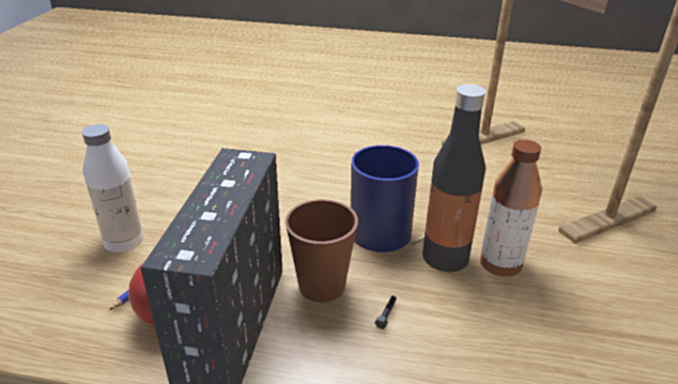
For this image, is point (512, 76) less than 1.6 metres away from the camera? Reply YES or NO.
YES

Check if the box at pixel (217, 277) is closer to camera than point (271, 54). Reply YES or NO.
YES

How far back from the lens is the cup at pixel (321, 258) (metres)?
That's 0.603 metres.

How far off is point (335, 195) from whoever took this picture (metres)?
Depth: 0.832 metres.

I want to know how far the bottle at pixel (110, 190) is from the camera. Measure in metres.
It's roughly 0.669 metres from the lens.

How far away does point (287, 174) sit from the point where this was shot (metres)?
Point (287, 174) sits about 0.877 metres away.

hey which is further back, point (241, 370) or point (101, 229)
That's point (101, 229).

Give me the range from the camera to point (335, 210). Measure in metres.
0.653 metres from the camera.

